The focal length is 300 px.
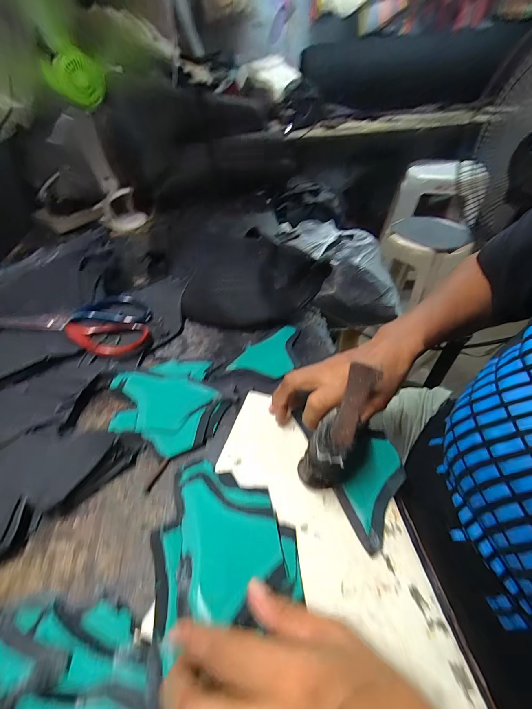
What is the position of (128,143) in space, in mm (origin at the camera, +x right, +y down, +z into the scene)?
(-307, -469, 658)

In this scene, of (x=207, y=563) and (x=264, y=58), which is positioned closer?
(x=207, y=563)

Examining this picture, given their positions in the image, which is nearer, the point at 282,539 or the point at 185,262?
the point at 282,539

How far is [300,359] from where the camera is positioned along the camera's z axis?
41.0 cm

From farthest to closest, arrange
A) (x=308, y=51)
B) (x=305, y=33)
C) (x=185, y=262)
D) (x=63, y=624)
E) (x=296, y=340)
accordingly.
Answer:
(x=305, y=33), (x=308, y=51), (x=185, y=262), (x=296, y=340), (x=63, y=624)

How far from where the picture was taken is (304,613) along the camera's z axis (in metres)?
0.180

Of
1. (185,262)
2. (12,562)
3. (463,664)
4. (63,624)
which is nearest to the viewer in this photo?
(463,664)

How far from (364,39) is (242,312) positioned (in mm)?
1593

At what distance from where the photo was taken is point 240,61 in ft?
4.370

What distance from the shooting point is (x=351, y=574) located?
23.0cm

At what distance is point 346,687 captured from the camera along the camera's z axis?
0.138 meters

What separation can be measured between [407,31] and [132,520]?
6.837ft

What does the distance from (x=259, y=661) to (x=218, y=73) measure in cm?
196.4

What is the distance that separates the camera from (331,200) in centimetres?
123.1

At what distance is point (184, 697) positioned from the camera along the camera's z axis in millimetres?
145

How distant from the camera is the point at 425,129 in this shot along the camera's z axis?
132.6 centimetres

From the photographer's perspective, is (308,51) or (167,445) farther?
(308,51)

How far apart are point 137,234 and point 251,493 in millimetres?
665

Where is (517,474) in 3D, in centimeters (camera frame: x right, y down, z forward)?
(15.6, 7.4, 18.3)

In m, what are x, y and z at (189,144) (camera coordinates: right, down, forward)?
(-0.187, -0.511, 0.719)

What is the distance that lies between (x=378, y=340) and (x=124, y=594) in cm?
32.8

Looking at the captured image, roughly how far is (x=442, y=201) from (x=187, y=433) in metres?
1.863

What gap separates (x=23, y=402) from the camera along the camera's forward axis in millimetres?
349
